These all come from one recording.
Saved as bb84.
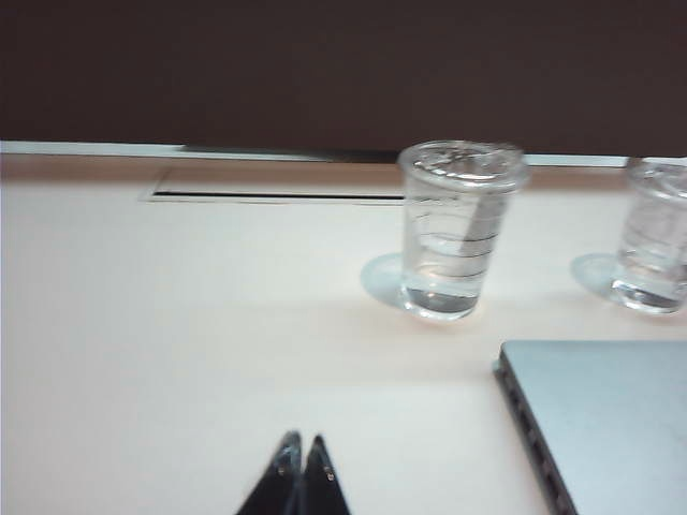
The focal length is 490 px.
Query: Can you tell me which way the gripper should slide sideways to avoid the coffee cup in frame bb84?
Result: Left.
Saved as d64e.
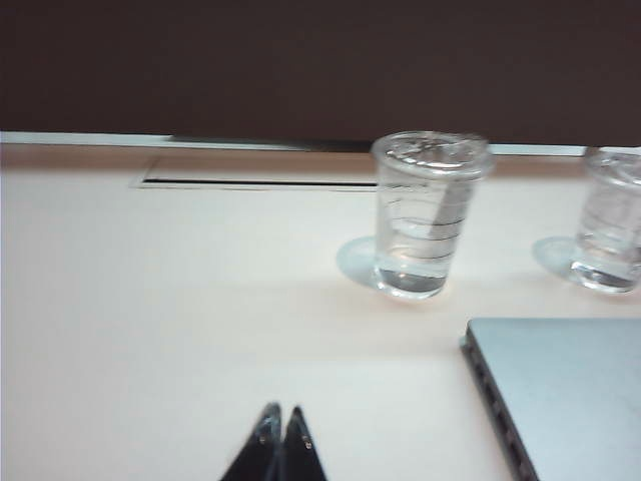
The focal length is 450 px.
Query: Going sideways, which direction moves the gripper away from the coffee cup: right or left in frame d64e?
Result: Left.
